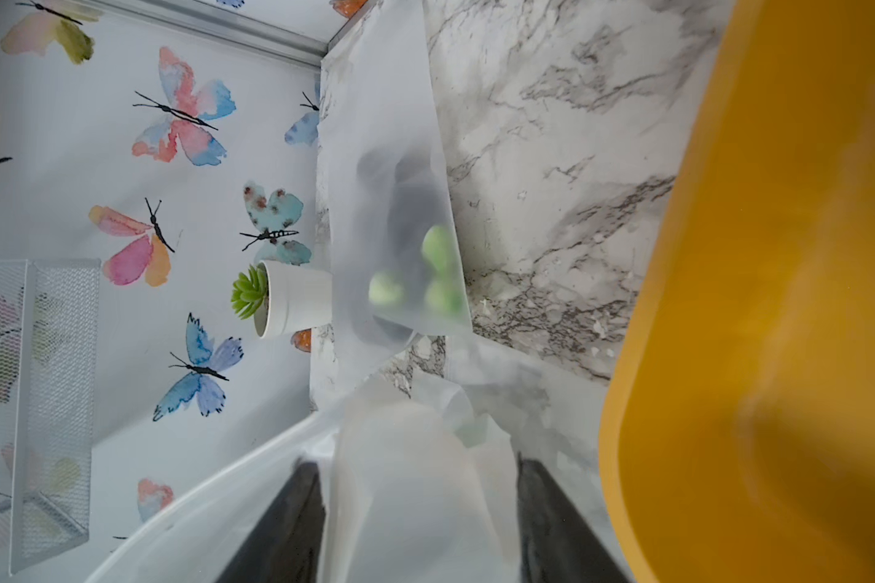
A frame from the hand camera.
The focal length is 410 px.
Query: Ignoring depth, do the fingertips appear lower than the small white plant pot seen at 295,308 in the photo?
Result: yes
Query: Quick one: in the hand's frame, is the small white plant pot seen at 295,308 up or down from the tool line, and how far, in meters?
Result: down: 0.189
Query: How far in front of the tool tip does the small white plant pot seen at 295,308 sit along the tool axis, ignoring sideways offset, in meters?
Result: 0.353
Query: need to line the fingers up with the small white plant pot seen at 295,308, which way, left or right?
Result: left
